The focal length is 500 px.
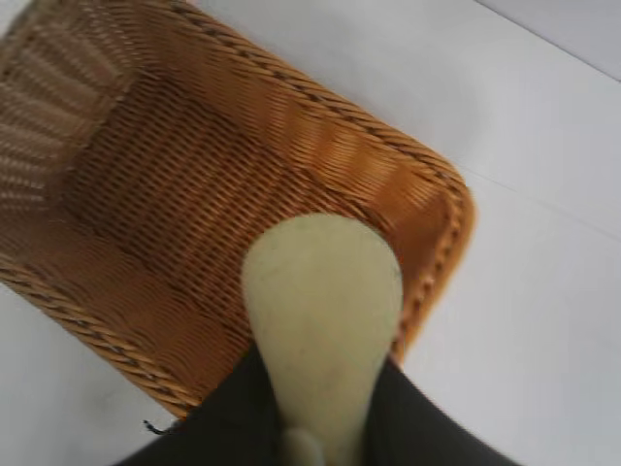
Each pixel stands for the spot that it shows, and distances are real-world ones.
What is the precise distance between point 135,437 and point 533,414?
0.829 ft

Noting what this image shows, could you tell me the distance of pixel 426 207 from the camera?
0.27m

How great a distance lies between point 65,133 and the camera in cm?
31.4

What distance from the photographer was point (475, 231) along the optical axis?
33.6 cm

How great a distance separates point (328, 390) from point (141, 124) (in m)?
0.28

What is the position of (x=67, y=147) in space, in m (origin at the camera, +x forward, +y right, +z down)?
(0.319, -0.157, -0.048)

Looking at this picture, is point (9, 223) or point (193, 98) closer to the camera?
point (9, 223)

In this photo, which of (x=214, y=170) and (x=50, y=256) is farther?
(x=214, y=170)

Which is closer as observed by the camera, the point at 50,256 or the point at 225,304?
the point at 50,256

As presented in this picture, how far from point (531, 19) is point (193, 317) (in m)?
0.31

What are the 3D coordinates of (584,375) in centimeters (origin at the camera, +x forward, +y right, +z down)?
(32.3, 17.4, 9.8)

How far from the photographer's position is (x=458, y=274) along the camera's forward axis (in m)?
0.33

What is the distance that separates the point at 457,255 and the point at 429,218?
2.7 cm

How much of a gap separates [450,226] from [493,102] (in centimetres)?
13.9

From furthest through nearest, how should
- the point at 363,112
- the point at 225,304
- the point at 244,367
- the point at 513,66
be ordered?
the point at 513,66 → the point at 225,304 → the point at 363,112 → the point at 244,367

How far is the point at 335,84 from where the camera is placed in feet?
1.13

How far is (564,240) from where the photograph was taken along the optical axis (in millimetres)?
336

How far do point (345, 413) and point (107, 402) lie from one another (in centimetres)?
28.6

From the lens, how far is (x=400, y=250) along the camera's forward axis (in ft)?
0.98

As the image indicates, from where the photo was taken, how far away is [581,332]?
0.33m

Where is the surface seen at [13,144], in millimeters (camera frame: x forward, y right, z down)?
(287, -171, -44)

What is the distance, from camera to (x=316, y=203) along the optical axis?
1.057 ft

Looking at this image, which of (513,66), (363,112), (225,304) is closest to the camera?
(363,112)
